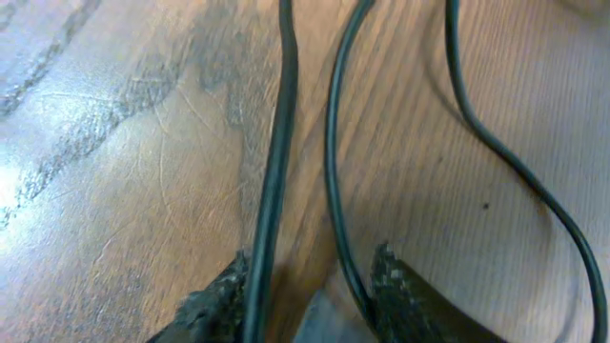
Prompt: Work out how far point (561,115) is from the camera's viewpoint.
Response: 165 mm

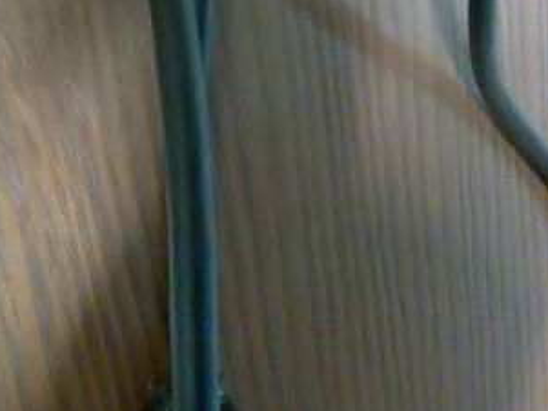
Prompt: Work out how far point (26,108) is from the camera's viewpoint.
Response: 76 mm

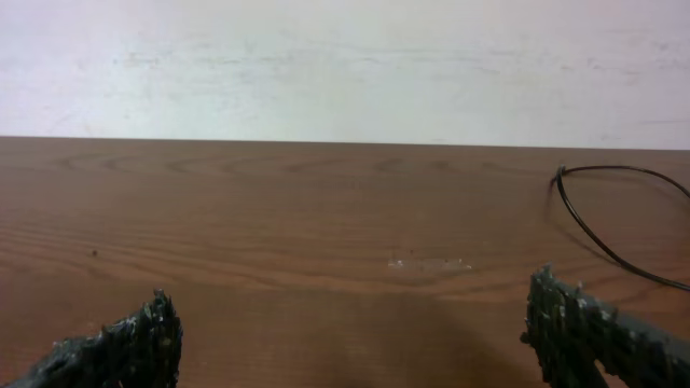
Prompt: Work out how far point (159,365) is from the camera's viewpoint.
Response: 86 mm

